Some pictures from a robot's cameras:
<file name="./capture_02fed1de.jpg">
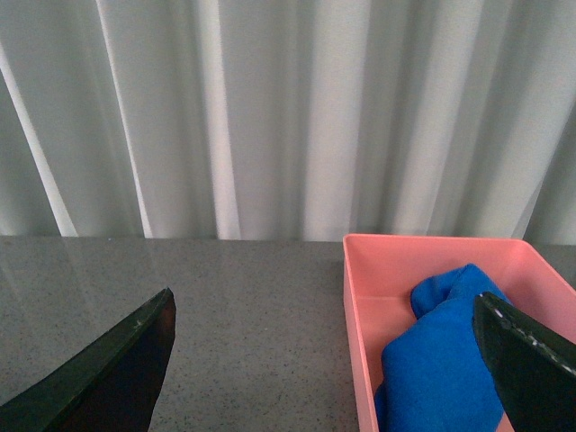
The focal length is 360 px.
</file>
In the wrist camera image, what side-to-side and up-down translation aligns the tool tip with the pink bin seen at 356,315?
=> 5.9 centimeters right; 19.4 centimeters down
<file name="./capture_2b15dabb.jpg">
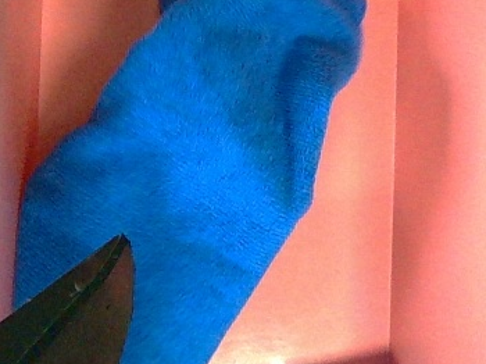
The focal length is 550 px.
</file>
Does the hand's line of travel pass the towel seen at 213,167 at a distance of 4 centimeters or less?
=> No
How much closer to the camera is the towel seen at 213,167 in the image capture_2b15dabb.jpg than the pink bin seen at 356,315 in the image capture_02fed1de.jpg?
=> 10.6 centimeters
